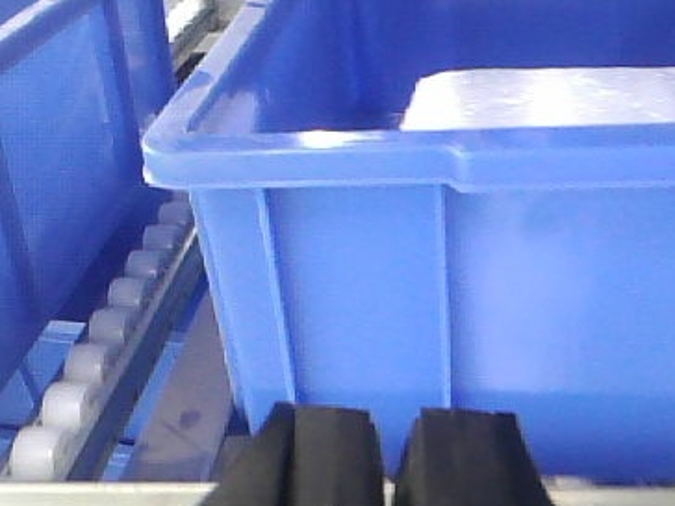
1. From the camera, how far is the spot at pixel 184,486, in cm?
43.5 centimeters
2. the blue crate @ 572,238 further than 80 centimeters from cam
no
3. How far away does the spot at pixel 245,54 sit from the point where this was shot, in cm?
45.2 centimeters
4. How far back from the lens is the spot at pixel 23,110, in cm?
51.0 centimeters
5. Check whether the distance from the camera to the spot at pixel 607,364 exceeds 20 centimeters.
yes
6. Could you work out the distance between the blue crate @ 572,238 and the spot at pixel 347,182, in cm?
9.0 centimeters
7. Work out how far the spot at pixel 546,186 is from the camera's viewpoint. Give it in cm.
33.0 centimeters
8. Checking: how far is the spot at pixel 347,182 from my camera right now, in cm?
34.5 centimeters
